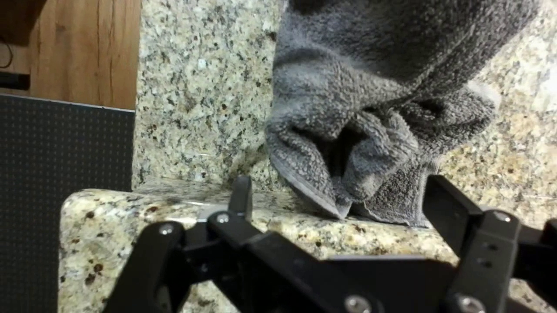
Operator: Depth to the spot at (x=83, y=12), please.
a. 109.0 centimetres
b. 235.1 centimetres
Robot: a. 109.0 centimetres
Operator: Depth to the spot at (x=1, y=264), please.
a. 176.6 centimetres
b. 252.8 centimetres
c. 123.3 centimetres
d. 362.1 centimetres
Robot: c. 123.3 centimetres
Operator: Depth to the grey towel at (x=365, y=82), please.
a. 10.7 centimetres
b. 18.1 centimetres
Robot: b. 18.1 centimetres
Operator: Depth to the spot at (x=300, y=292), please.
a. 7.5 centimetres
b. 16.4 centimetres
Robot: a. 7.5 centimetres
